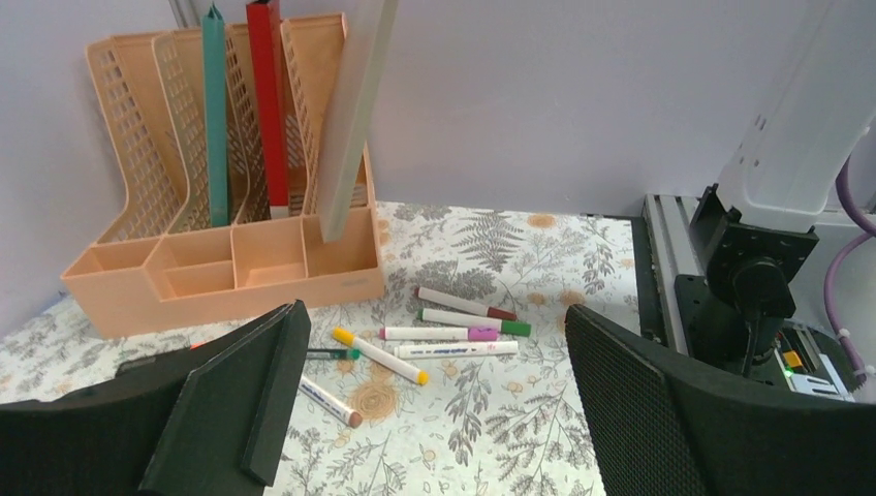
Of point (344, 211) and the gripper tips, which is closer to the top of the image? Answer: point (344, 211)
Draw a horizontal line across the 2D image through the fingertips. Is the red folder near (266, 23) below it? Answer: no
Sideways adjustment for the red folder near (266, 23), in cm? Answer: left by 16.7 cm
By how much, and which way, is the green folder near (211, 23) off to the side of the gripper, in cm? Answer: left by 21.8 cm
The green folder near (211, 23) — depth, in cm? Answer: ~42.2 cm
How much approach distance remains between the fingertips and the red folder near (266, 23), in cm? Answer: ~36.2 cm
